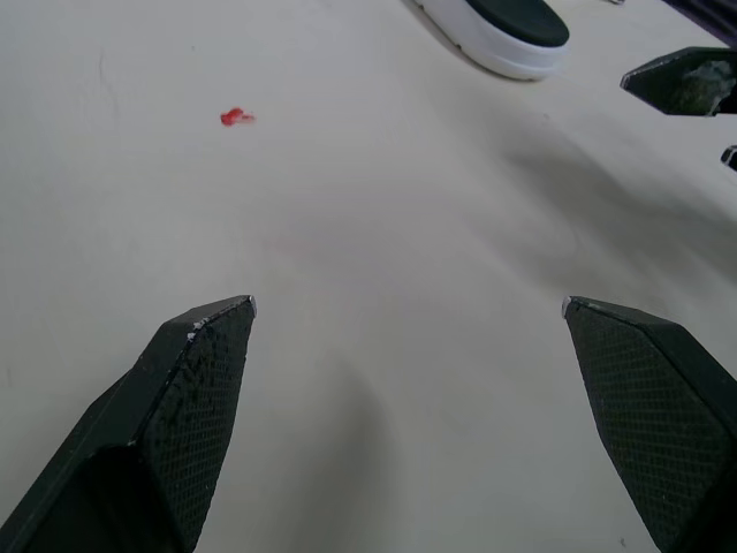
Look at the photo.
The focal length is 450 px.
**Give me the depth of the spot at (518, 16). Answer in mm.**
roughly 274 millimetres

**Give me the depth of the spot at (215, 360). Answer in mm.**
roughly 78 millimetres

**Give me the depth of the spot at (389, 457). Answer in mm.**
roughly 127 millimetres

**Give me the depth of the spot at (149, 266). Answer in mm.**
roughly 136 millimetres

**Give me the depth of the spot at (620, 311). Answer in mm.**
roughly 84 millimetres

